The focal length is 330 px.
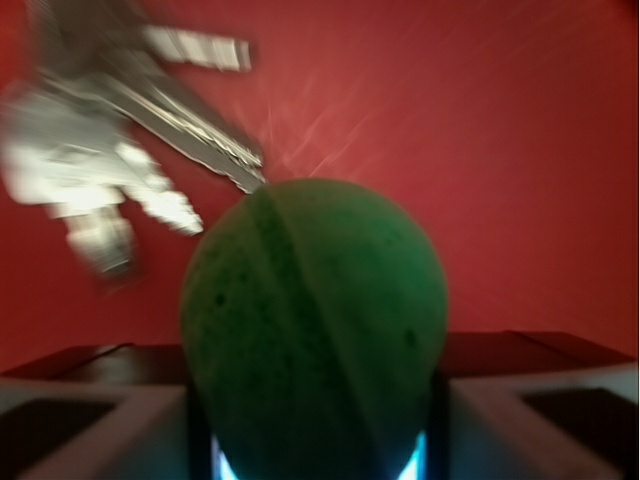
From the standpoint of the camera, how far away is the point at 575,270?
14.5 cm

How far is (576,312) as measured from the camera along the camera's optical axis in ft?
0.49

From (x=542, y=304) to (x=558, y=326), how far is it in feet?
0.06

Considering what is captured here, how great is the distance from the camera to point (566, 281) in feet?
0.48

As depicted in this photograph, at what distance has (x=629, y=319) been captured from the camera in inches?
6.18

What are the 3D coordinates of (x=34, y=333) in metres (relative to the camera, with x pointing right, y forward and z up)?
(-0.107, 0.123, -0.035)

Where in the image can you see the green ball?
[315,331]

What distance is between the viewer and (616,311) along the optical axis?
15.4cm

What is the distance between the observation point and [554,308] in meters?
0.15

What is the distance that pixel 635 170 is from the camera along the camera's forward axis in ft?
0.45

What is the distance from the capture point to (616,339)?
6.23 inches

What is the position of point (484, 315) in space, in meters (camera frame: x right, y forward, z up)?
(0.080, 0.142, -0.031)
